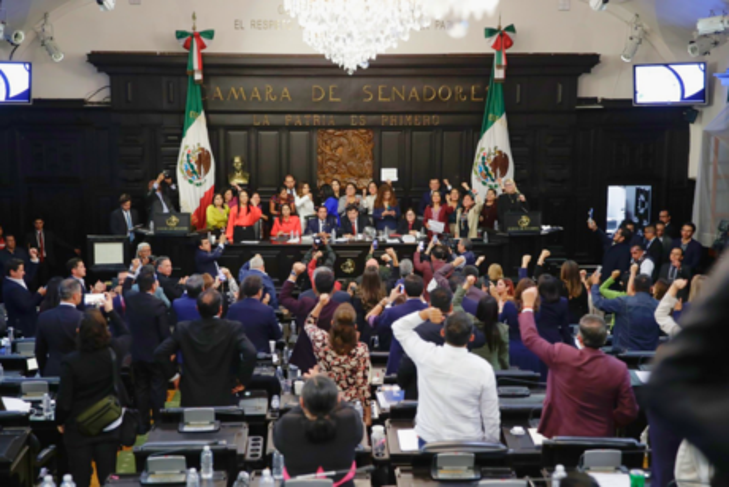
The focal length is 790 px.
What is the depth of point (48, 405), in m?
5.70
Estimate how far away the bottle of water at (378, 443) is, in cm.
518.0
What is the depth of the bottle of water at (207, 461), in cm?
444.1
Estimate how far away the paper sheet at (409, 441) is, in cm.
494.1
